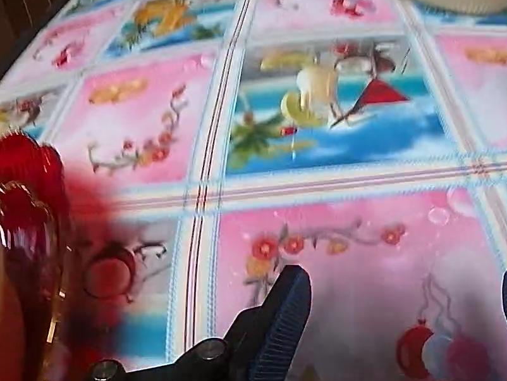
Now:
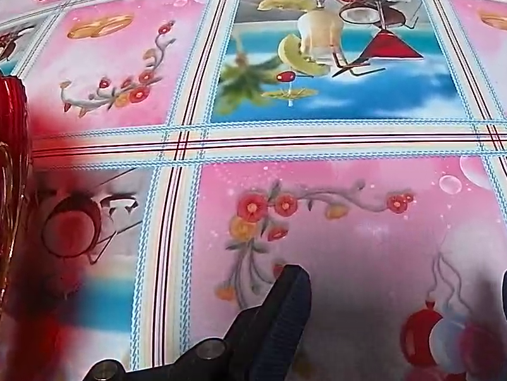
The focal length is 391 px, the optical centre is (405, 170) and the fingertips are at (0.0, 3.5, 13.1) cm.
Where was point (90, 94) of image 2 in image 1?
[116, 156]
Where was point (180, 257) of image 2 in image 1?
[205, 293]
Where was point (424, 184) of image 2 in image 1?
[415, 217]
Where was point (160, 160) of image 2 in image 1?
[183, 211]
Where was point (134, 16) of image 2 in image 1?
[149, 80]
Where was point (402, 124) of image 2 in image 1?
[394, 165]
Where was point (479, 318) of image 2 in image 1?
[467, 332]
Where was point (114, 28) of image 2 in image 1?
[131, 93]
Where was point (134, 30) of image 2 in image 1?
[150, 94]
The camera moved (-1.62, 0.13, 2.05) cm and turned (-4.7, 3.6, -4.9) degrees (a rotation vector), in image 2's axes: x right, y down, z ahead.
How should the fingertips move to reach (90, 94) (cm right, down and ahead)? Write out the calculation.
In image 1: (116, 156)
Lens distortion: too large to triangulate
Estimated depth ≈ 15.5 cm
Right of the camera ≈ -16.8 cm
Down from the camera ≈ -4.0 cm
From the fingertips = (right, down, depth) - fingertips = (-16.8, -4.0, 15.5) - (0.0, 3.5, 13.1) = (-16.8, -7.5, 2.4) cm
Would the fingertips close on that exact spot? no
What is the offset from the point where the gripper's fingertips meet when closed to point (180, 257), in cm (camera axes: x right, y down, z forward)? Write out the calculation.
In image 1: (205, 293)
Lens distortion: too large to triangulate
Estimated depth ≈ 12.1 cm
Right of the camera ≈ -8.1 cm
Down from the camera ≈ 3.1 cm
From the fingertips = (right, down, depth) - fingertips = (-8.1, 3.1, 12.1) - (0.0, 3.5, 13.1) = (-8.1, -0.4, -1.0) cm
Would the fingertips close on that exact spot? no
